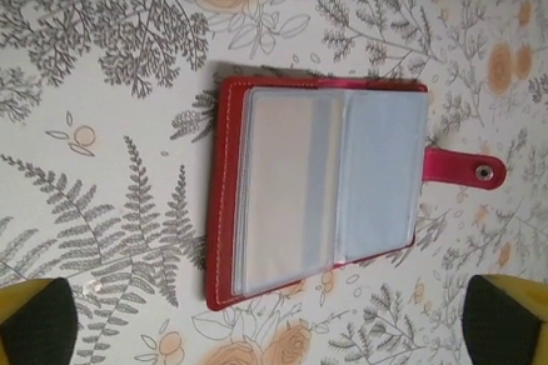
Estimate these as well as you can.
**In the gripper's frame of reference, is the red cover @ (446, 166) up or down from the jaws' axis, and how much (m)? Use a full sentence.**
The up/down move of the end effector in its own frame that lines it up with the red cover @ (446, 166) is 0.086 m down.

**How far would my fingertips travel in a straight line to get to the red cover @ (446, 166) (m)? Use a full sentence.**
The gap from the gripper tips to the red cover @ (446, 166) is around 0.238 m.

